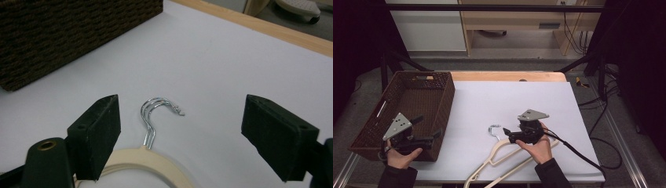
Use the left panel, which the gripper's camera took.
- Give me the direct distance from the spot at (236, 140) to the spot at (9, 88). (in centimeters) Reply in plain English.
- Somewhere around 36.2 cm.
- Would you say the spot at (187, 145) is behind the spot at (84, 76), depth-wise, from the camera's view? (Y/N)
- N.
- Which object has the greater depth, the spot at (317, 27) or the spot at (236, 140)? Reply in plain English.
- It would be the spot at (317, 27).
- what depth is the spot at (113, 139) at
(in centimeters) Reply in plain English.
- About 8.7 cm.
- What's the z-distance of the spot at (101, 122) from the camera (centimeters)? Reply in plain English.
- Estimated at 7.4 cm.
- Estimate the real-world distance between the spot at (113, 139) and the spot at (101, 122). (in centimeters) Reply in plain English.
- It comes to 1.7 cm.
